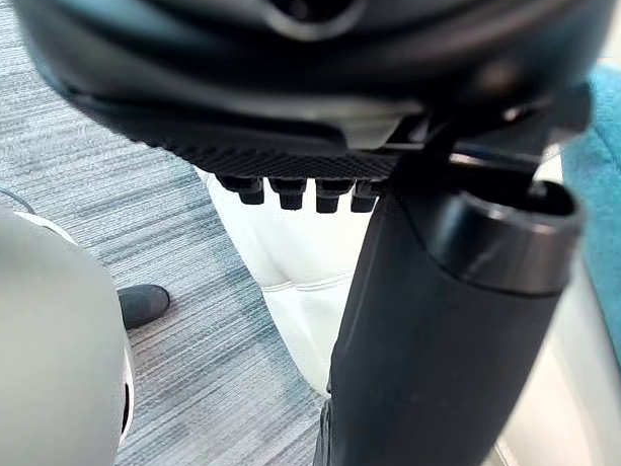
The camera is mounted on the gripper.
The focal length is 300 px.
Q1. Does the camera see the surface at (x=503, y=358) at a greater distance than the surface at (x=561, y=398)? Return JSON.
A1. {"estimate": false}

Q2. distance camera the surface at (x=170, y=289)
I need it in centimeters. Return JSON.
A2. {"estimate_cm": 56.1}

Q3. Give me the direct distance from the surface at (x=136, y=169) to the surface at (x=207, y=452). I need it in centimeters. Return JSON.
A3. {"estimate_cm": 53.7}

